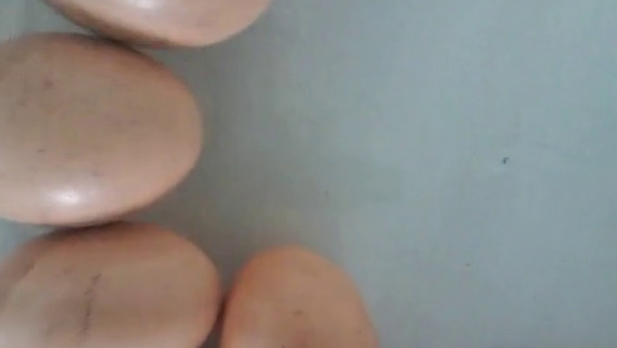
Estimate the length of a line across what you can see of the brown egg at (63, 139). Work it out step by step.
True size ≈ 4.0 cm
Endpoints: (63, 34), (63, 224)
Size in the image = 224 - 34 = 190 px
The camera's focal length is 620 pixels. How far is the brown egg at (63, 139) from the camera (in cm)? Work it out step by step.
Distance from the camera = focal length · true size / size in the image = 620 · 4.0 / 190 = 13.1 cm
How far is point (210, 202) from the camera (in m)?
0.18
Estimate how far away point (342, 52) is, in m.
0.17
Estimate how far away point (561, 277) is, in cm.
20.3
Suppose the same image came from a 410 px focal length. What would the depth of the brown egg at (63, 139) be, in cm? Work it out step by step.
Distance from the camera = focal length · true size / size in the image = 410 · 4.0 / 190 = 8.6 cm
